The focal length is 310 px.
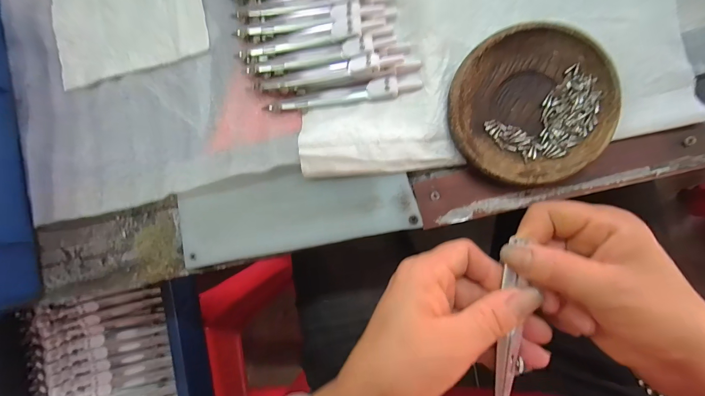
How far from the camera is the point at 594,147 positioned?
21.7cm

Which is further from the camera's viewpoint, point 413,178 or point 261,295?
point 261,295

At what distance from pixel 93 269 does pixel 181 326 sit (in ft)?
0.452

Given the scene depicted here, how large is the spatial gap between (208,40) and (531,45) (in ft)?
0.875

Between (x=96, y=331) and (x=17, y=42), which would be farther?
(x=96, y=331)

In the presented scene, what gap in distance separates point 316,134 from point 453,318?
0.159 meters

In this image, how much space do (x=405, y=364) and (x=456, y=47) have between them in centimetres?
22.3

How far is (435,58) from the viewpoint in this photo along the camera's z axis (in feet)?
0.783

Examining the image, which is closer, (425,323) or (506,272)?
(425,323)

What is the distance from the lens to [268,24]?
264 millimetres

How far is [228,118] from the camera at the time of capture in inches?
10.74

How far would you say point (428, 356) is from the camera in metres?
0.165

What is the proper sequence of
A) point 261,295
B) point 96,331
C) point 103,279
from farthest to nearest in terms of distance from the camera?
point 261,295
point 96,331
point 103,279

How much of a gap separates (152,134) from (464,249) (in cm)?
28.3

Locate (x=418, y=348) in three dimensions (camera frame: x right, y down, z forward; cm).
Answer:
(3.5, 8.0, 16.5)

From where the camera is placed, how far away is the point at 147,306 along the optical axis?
0.414m

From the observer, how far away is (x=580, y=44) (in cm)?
22.1

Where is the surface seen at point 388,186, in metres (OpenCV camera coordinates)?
(0.029, -0.009, 0.246)

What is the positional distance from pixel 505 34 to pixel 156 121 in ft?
0.986

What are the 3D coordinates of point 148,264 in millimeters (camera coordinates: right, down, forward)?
(-184, 60, 282)

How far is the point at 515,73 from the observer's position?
0.234 m

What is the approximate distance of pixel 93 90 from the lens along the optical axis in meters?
0.296

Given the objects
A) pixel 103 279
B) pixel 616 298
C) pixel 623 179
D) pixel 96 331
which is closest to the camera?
pixel 616 298
